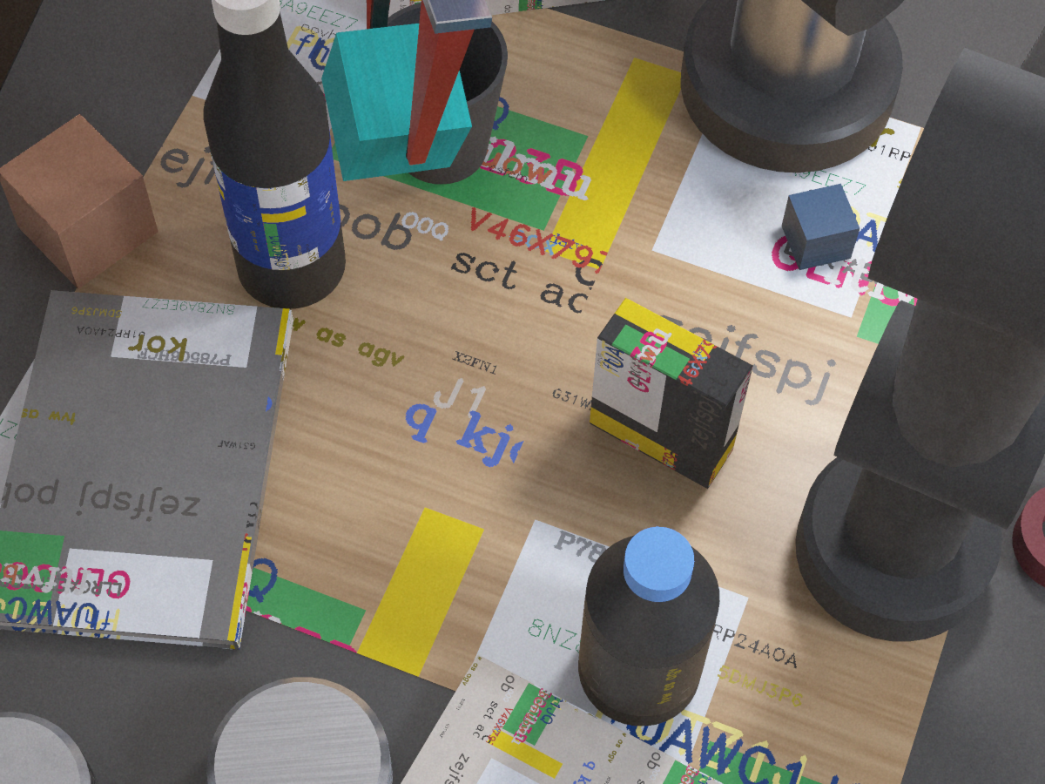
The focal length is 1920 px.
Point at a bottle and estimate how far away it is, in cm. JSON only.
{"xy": [647, 627], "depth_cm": 84.6}
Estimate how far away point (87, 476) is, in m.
0.983
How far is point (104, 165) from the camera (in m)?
1.023
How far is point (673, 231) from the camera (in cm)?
107.3
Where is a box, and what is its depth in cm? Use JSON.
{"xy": [668, 392], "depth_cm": 93.8}
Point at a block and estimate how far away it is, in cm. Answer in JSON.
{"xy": [78, 200], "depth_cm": 101.2}
